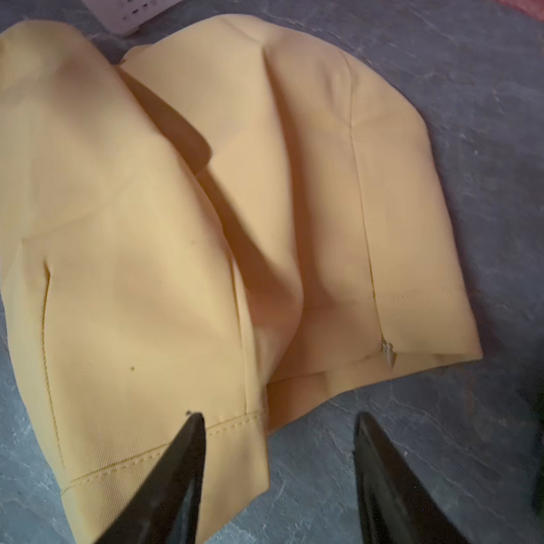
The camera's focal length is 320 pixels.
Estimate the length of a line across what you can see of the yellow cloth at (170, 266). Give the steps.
Actual span ≈ 28.2 cm
Edges: (4, 307), (443, 200)
Span in the image = sqrt((443 - 4)^2 + (307 - 200)^2) = 452 px
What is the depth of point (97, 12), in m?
0.304
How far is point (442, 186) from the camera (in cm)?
24.8
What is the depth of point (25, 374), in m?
0.158
